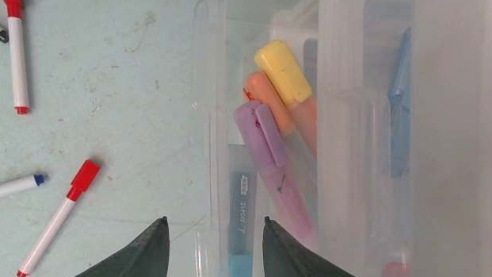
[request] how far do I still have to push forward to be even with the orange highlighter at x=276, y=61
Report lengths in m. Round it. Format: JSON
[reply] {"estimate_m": 0.13}
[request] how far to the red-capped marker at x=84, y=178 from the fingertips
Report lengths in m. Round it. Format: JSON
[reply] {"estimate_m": 0.16}
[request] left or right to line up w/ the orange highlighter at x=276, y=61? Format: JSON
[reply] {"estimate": "right"}
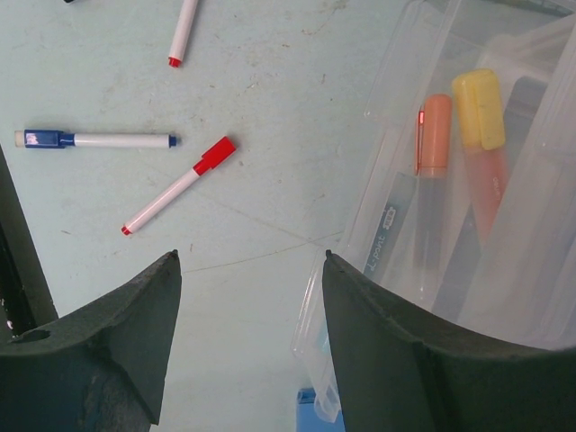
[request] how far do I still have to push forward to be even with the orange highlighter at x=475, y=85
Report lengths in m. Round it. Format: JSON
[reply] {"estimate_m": 0.11}
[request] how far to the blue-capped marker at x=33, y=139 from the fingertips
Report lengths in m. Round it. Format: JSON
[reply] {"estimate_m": 0.21}
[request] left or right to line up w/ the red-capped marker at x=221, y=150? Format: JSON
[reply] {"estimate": "left"}
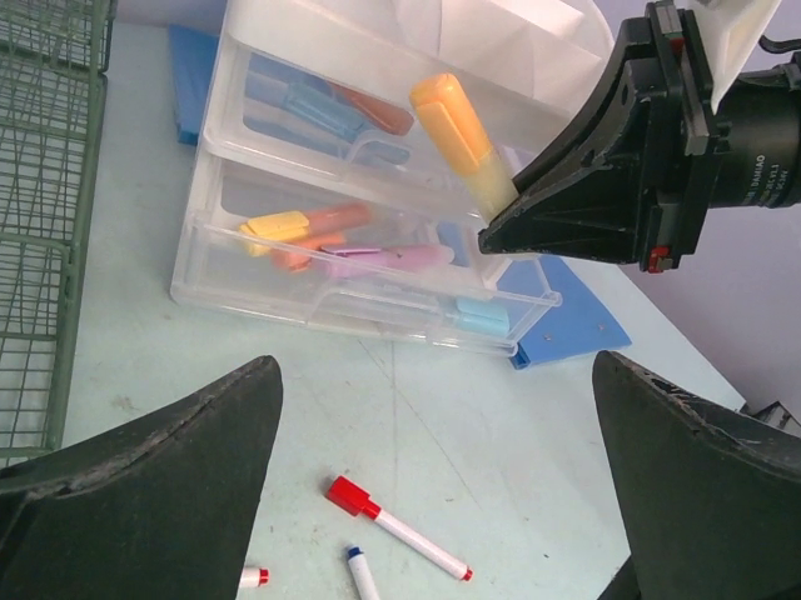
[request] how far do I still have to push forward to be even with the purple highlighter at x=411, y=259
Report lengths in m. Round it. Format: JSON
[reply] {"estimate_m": 0.18}
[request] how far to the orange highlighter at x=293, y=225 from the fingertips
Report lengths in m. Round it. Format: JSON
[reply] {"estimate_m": 0.22}
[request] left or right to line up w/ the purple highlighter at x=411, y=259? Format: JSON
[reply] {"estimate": "left"}
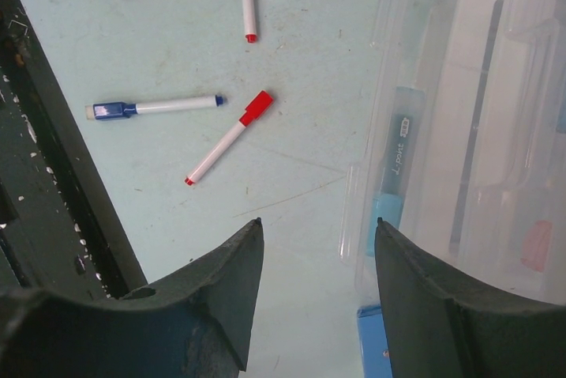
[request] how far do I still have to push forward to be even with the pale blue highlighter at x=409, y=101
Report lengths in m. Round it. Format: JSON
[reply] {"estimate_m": 0.11}
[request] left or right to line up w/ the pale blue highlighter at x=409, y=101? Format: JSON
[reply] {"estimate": "right"}
